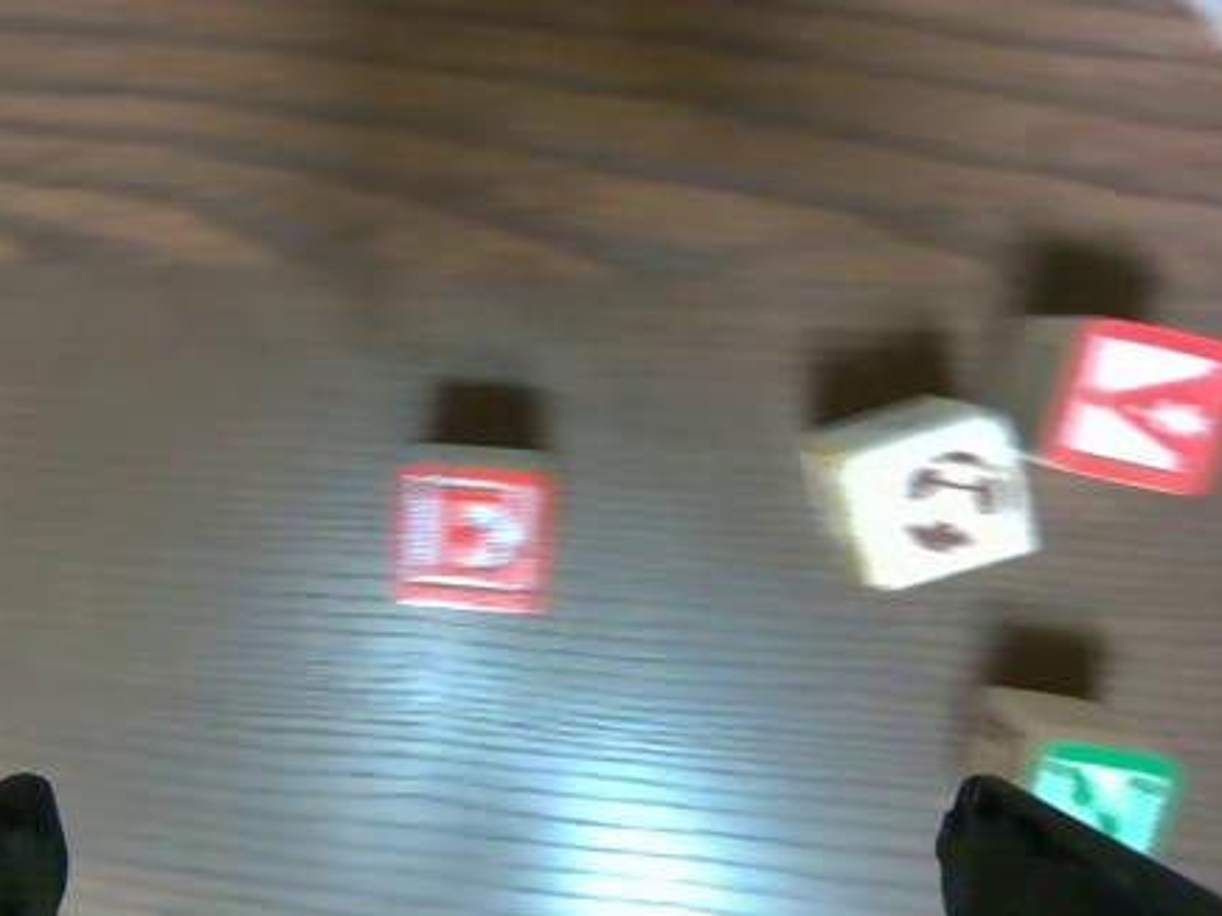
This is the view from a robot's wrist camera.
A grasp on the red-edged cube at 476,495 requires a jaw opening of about 32 mm.
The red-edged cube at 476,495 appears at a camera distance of 187 mm.
